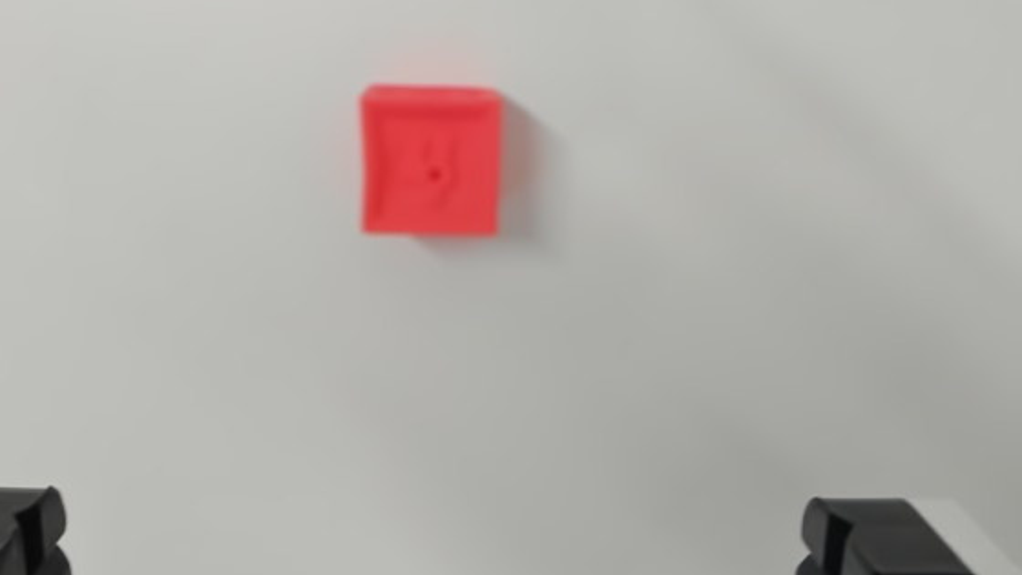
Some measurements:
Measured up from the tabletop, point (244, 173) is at 0 mm.
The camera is 400 mm above the tabletop.
